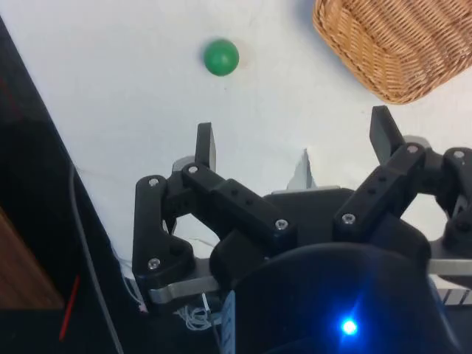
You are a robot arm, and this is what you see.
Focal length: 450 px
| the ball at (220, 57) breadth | 4 centimetres |
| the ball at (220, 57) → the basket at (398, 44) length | 22 centimetres |
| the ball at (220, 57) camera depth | 54 centimetres |
